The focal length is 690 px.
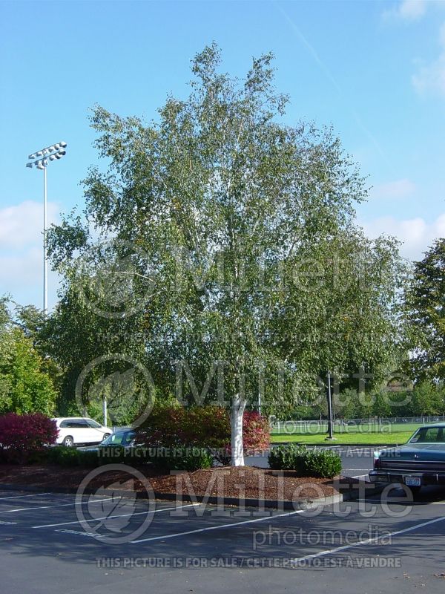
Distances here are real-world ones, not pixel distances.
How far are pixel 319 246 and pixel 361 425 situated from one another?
4601 centimetres

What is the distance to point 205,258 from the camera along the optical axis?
15406mm

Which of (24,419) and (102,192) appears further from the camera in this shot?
(24,419)

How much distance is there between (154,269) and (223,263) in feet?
5.19

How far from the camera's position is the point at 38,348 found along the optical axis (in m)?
38.5

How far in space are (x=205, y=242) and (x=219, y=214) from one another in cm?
83

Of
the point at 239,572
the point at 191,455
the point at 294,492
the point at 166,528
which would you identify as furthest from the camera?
the point at 191,455

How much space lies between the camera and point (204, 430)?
1778 cm

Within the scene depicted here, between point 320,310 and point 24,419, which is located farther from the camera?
point 24,419

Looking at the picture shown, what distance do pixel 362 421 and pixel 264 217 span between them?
1979 inches

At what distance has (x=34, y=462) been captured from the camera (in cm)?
2206

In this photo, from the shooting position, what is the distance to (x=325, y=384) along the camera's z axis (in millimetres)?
39938

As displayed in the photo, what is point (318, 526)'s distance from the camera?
1143 cm

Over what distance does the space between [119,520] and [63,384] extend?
632 cm

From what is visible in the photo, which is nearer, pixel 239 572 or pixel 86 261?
pixel 239 572

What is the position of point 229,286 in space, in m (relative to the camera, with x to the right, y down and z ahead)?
(0.15, -0.21, 14.73)

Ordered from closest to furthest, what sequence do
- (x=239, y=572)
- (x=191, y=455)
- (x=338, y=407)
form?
(x=239, y=572)
(x=191, y=455)
(x=338, y=407)

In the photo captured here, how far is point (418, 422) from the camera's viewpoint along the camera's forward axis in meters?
62.9

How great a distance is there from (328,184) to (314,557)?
29.9 feet

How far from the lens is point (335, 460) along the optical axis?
15.6 m

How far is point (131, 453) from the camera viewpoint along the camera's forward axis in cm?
1894

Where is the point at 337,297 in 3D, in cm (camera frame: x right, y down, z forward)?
(253, 1, 1530)

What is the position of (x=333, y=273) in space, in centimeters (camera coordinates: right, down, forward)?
(244, -51, 1524)
